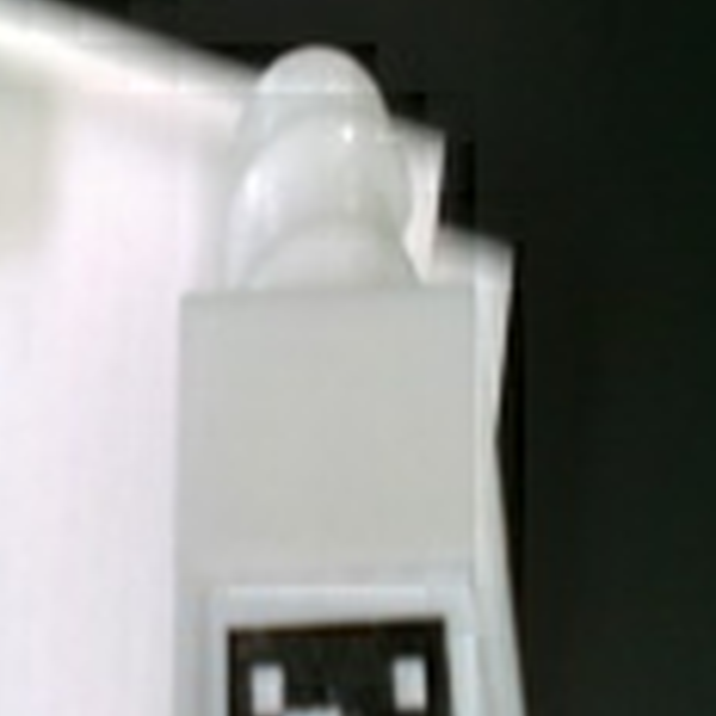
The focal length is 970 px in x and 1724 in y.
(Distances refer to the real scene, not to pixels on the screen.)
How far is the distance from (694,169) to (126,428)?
0.168 meters

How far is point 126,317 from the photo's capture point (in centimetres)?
25.9

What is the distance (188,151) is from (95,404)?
0.046m

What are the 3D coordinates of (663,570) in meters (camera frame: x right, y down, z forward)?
(0.088, 0.035, 0.289)

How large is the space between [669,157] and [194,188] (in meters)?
0.137

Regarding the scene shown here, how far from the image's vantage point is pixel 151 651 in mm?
258

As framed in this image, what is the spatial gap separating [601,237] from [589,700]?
7.5cm

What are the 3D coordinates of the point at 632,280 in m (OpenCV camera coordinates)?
(0.079, -0.012, 0.289)

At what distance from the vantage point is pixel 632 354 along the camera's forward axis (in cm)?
28.8

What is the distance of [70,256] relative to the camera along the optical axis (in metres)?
0.257

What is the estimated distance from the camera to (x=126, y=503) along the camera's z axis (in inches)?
10.13

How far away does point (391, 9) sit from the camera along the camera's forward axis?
27.6 centimetres

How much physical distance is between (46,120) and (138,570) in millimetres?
72

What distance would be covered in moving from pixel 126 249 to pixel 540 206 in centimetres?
11.6

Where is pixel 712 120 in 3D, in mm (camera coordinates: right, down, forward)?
(102, -38, 295)

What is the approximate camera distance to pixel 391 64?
0.905ft

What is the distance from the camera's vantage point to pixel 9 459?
25.3 cm

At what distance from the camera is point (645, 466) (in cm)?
28.8
